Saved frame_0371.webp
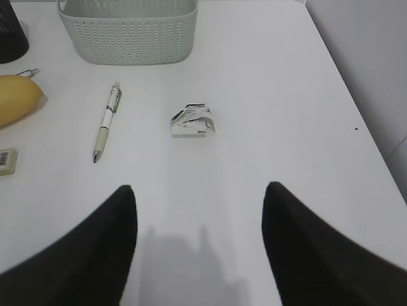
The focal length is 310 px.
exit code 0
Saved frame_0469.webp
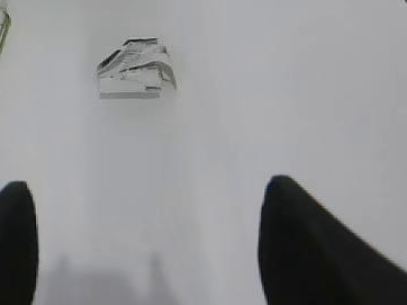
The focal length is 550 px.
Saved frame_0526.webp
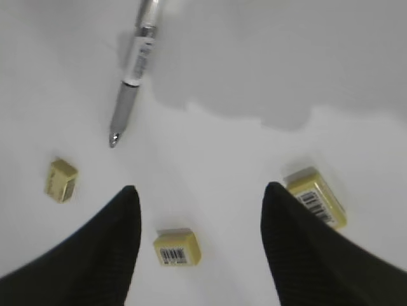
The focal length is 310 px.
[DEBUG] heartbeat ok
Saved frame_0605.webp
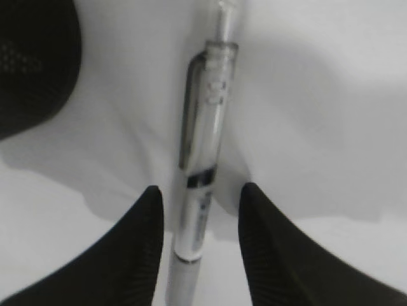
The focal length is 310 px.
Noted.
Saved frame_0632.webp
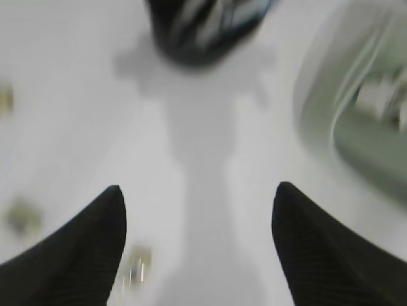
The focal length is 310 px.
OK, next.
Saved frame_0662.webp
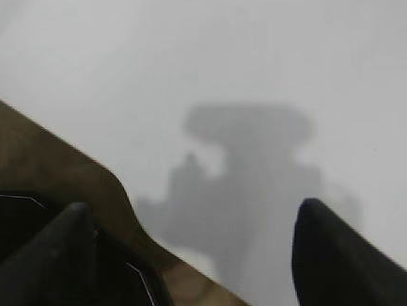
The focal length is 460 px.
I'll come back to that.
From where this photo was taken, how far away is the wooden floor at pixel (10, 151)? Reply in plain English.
The wooden floor at pixel (10, 151) sits about 1042 millimeters away.
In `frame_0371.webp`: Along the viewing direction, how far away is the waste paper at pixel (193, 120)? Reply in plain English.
Around 434 millimeters.
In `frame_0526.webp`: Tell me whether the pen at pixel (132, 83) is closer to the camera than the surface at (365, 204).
No
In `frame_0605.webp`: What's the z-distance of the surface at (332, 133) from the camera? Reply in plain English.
Somewhere near 102 millimeters.
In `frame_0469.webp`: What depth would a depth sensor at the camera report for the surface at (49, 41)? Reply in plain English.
441 millimeters from the camera.
